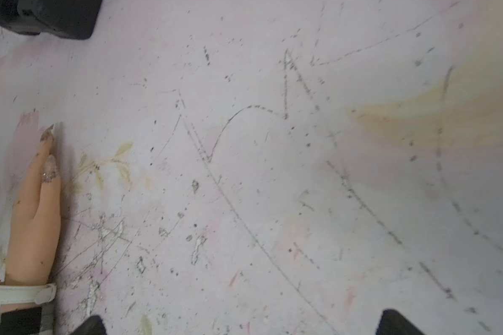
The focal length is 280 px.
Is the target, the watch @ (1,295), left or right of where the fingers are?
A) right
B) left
B
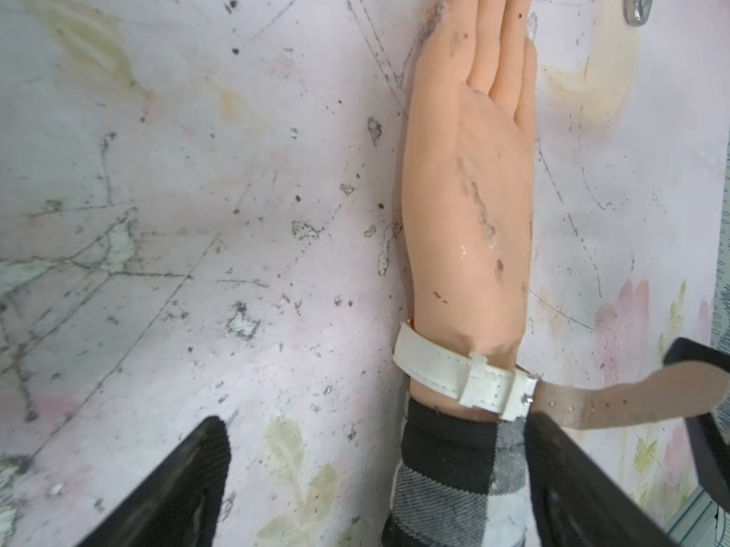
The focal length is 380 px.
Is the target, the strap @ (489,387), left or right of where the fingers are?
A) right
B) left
A
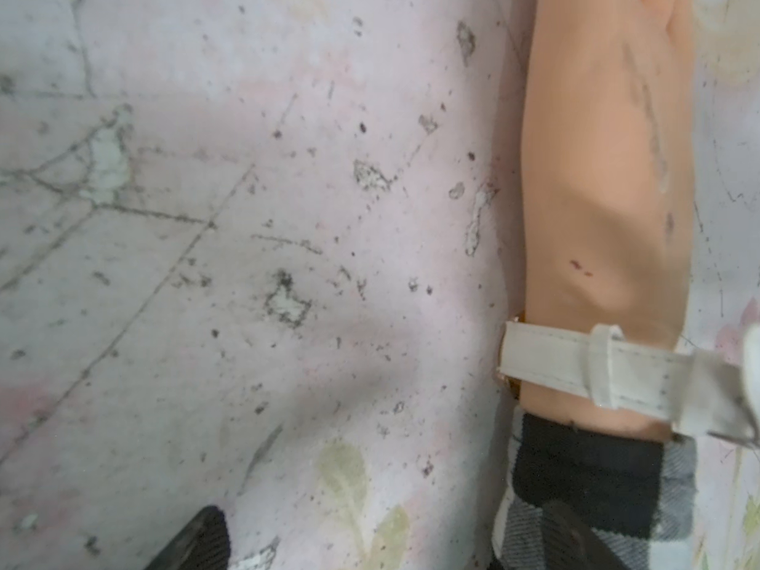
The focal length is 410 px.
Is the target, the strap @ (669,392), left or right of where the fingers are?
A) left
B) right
B
